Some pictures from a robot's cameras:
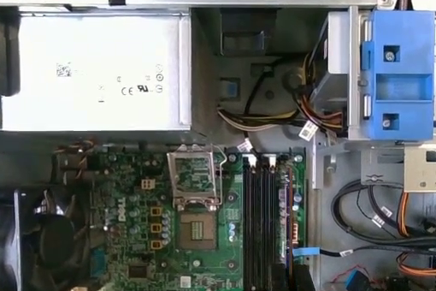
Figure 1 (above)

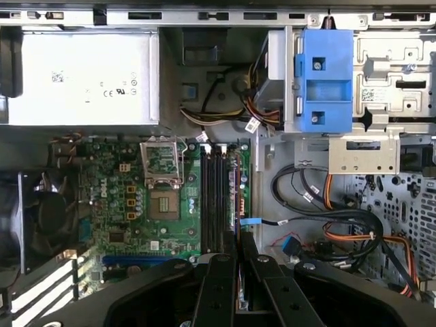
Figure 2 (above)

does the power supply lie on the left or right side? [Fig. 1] left
